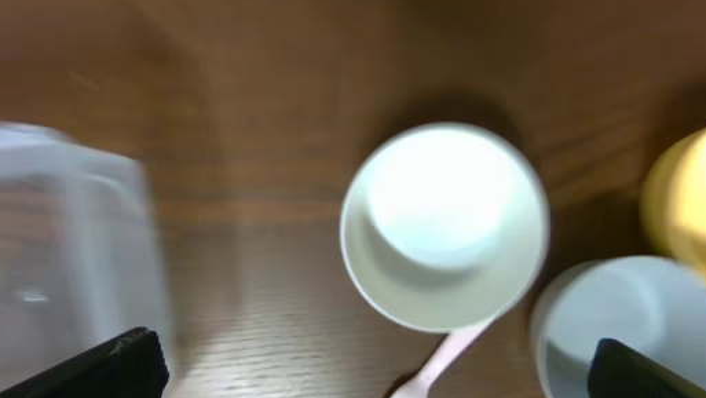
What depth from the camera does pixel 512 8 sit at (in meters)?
0.297

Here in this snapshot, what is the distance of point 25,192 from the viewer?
0.982ft

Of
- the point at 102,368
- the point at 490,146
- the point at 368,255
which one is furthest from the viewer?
the point at 368,255

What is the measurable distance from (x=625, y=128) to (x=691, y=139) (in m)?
0.040

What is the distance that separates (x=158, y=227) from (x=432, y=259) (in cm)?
18.5

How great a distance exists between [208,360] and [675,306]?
32.4 centimetres

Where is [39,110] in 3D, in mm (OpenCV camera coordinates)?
(-203, -57, 297)

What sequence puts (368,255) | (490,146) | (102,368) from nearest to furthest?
(102,368) → (490,146) → (368,255)

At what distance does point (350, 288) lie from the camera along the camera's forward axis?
1.002 ft

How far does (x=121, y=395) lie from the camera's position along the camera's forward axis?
0.083 metres

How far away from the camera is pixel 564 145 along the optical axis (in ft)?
0.991

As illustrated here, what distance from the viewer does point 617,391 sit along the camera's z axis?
8.2 cm

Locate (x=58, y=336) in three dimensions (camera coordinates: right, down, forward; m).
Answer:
(-0.198, 0.093, 0.304)

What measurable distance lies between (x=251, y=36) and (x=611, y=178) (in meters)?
0.264

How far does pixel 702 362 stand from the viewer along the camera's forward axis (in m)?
0.284

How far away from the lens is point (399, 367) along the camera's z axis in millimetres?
309

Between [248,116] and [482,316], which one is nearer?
[482,316]

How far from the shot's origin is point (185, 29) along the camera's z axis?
0.970 ft

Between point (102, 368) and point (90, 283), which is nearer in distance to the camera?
point (102, 368)

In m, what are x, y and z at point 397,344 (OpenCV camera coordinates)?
(0.031, 0.102, 0.308)

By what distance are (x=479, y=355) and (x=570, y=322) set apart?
2.69 inches

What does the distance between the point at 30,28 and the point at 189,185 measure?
0.460 ft

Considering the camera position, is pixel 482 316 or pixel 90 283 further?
pixel 90 283
